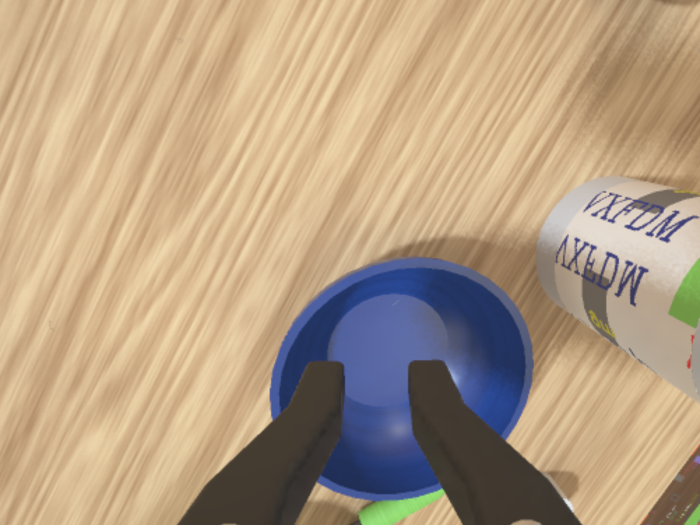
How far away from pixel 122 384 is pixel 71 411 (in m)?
0.020

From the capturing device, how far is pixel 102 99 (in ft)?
0.558

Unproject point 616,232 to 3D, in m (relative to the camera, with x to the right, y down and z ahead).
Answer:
(0.085, -0.010, 0.167)

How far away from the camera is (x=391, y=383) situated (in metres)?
0.211

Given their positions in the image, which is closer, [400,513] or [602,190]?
[602,190]

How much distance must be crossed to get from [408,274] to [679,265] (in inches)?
3.31

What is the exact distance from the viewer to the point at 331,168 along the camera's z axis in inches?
7.37

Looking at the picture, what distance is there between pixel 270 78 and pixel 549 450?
197 mm

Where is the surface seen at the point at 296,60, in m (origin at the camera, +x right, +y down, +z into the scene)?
(-0.017, -0.065, 0.176)

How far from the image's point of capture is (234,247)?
0.190 metres

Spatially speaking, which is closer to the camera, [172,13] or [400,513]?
[172,13]

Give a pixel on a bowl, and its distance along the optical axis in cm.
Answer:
[382, 353], 20.7 cm

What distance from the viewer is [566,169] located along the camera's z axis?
0.660 feet

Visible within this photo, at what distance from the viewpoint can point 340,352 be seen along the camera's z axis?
20.4 cm

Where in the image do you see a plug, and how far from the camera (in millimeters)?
(386,514), 222 millimeters

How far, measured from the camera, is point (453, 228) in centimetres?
20.1

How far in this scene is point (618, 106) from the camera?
0.197 meters

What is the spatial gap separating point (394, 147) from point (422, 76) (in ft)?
0.083
